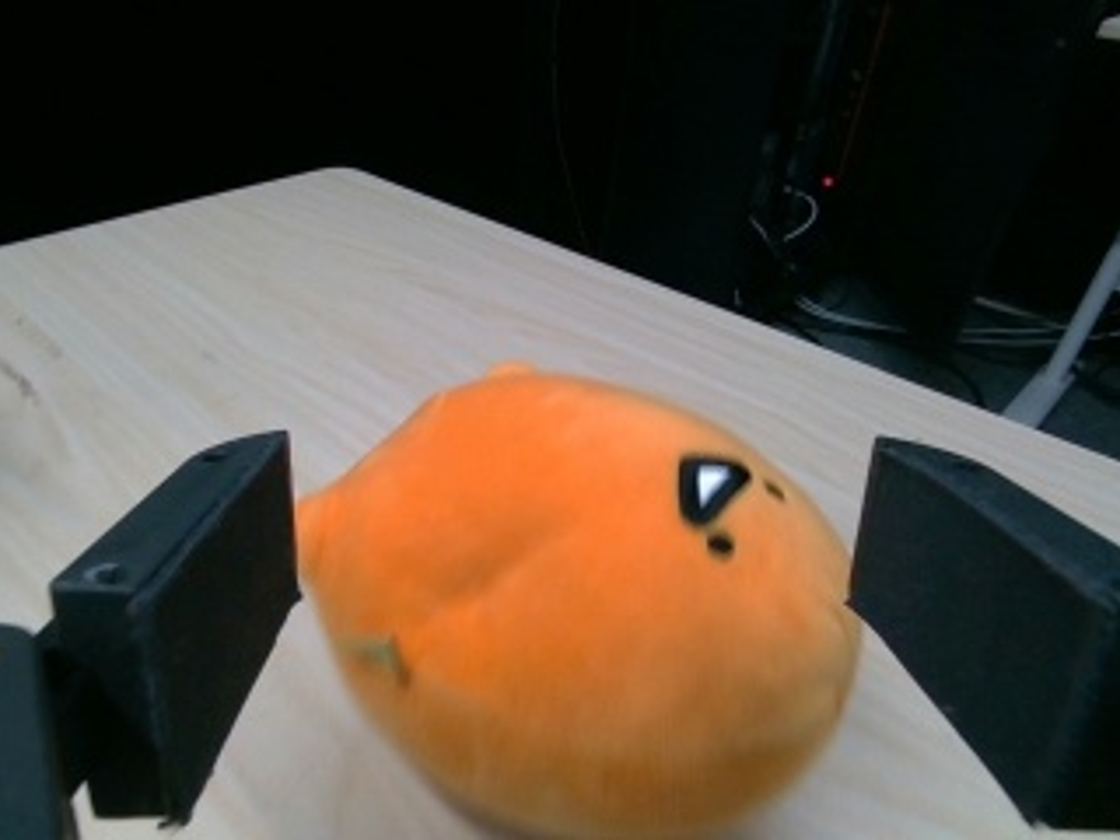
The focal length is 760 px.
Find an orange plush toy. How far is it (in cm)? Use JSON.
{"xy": [575, 568], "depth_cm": 16.5}
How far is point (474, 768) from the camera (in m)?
0.167
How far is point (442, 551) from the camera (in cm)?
17.5
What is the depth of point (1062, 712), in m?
0.066
